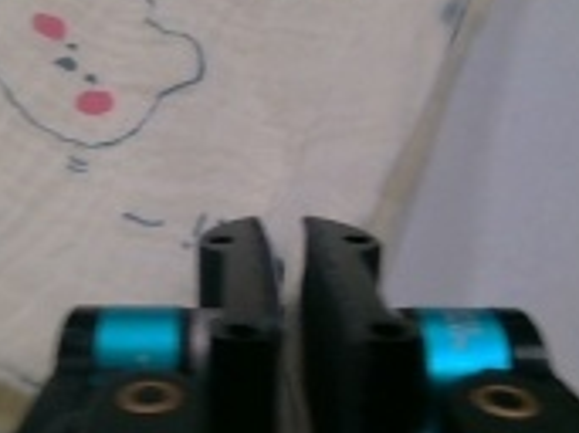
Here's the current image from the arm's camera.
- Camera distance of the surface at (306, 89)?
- 0.179 m
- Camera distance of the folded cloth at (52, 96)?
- 0.157 m
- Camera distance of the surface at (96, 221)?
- 0.128 m
